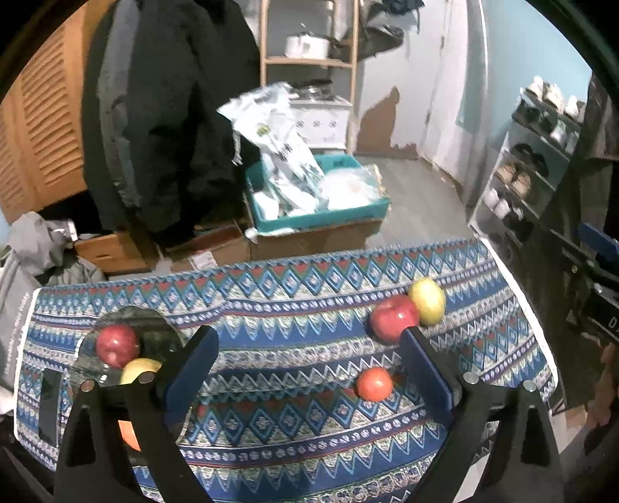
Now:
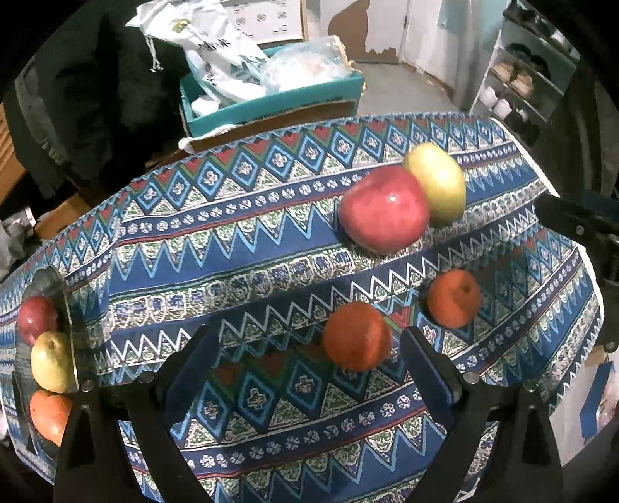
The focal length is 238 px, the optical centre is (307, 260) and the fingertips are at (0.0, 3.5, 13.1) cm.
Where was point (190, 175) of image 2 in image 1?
[277, 276]
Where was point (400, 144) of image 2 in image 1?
[409, 270]
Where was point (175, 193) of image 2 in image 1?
[266, 286]
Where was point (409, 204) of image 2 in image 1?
[409, 318]
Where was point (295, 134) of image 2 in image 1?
[346, 260]
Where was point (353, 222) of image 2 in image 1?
[378, 326]
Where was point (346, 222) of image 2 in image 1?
[375, 326]
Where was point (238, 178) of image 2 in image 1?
[309, 285]
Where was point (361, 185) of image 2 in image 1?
[385, 306]
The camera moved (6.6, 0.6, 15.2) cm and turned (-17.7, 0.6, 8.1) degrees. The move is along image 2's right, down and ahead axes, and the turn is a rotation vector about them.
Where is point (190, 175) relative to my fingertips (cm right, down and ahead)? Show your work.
Match in image 1: (277, 276)
Lens distortion: too large to triangulate
Depth ~ 21.4 cm
Right of the camera ~ -12.2 cm
Down from the camera ~ -8.9 cm
Offset = (right, down, depth) - fingertips = (-12.2, -8.9, 21.4) - (0.0, 3.5, 13.1) = (-12.2, -12.4, 8.3) cm
Would the fingertips close on that exact spot? no
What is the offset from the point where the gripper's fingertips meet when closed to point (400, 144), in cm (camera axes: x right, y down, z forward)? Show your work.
Match in image 1: (409, 270)
Lens distortion: too large to triangulate
Depth ~ 24.5 cm
Right of the camera ~ 11.1 cm
Down from the camera ~ -14.0 cm
Offset = (right, down, depth) - fingertips = (11.1, -14.0, 24.5) - (0.0, 3.5, 13.1) = (11.1, -17.5, 11.4) cm
Would the fingertips close on that exact spot? no
